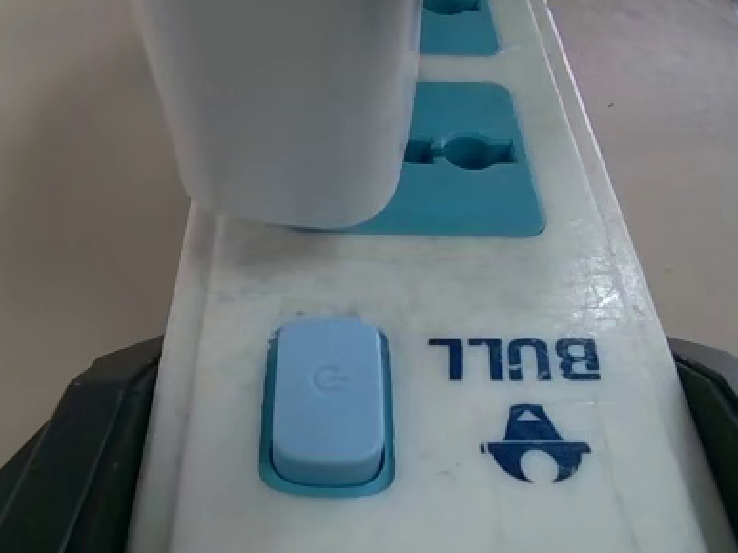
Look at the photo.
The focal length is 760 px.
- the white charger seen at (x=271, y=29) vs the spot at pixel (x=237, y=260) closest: The white charger seen at (x=271, y=29)
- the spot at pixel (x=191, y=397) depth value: 3.0 in
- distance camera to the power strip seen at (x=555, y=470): 3.0 in
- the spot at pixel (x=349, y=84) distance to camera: 2.8 in
